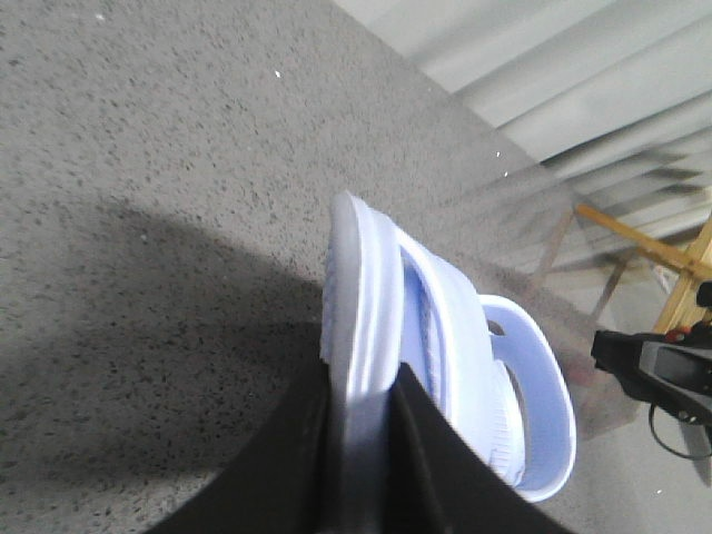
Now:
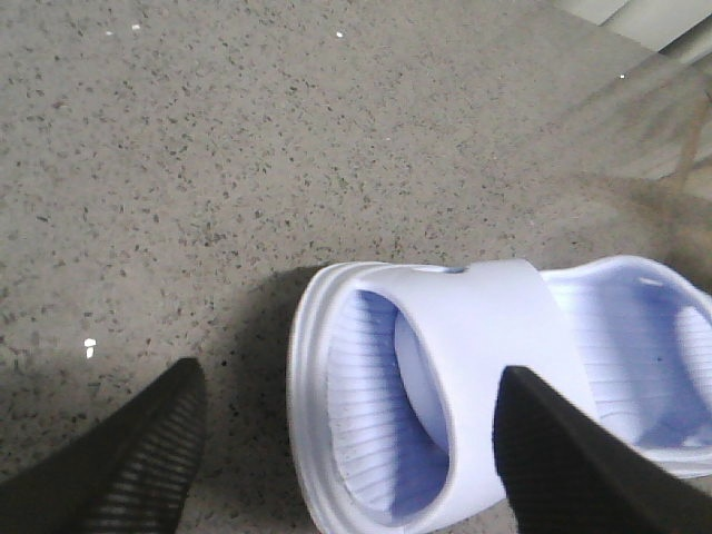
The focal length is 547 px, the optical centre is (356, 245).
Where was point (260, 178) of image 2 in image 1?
[183, 173]
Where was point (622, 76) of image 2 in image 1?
[506, 174]
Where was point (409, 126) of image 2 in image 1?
[323, 165]
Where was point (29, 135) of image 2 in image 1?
out of view
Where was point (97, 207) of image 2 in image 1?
[29, 159]
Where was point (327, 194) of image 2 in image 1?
[240, 202]
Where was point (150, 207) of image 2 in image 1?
[78, 171]
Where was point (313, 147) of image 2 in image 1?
[235, 160]
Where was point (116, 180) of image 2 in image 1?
[51, 140]
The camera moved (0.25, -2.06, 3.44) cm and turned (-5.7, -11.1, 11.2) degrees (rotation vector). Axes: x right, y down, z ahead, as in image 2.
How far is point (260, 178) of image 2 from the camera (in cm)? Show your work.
Match in image 1: (183, 173)
Lens distortion: small
With the camera's turn undone = (183, 173) rotated by (5.7, 11.1, -11.2) degrees = (276, 145)
Shift in y = 145 - 178 = -33 px
Pixels from centre = 145 - 245 = -100 px
Depth = (focal length * move down - pixels from centre * move ahead) / shift = (547 * (-2.06) - (-100) * 3.44) / (-33) = (-1126.82 - (-344)) / (-33) = -782.82 / (-33) = 23.7 cm
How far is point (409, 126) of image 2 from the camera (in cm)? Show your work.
Match in image 1: (323, 165)
Lens distortion: small
With the camera's turn undone = (323, 165) rotated by (5.7, 11.1, -11.2) degrees = (408, 106)
Shift in y = 106 - 126 = -20 px
Pixels from centre = 106 - 245 = -139 px
Depth = (focal length * move down - pixels from centre * move ahead) / shift = (547 * (-2.06) - (-139) * 3.44) / (-20) = (-1126.82 - (-478.16)) / (-20) = -648.66 / (-20) = 32.4 cm
